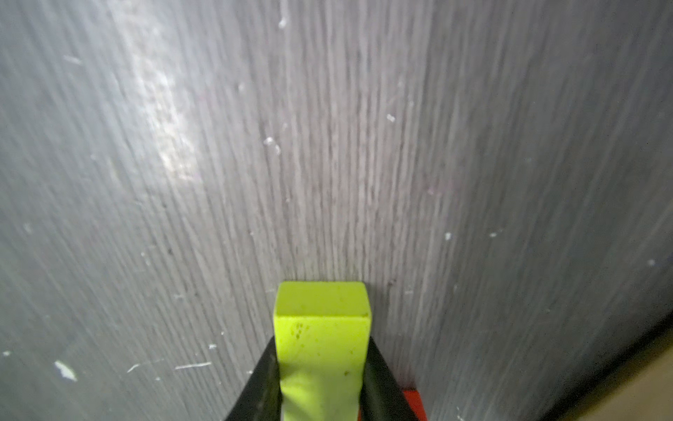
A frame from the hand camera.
left-right and up-down from the gripper's centerline to the lime green block near (323, 320)	0.1 cm to the left, then 3.2 cm up
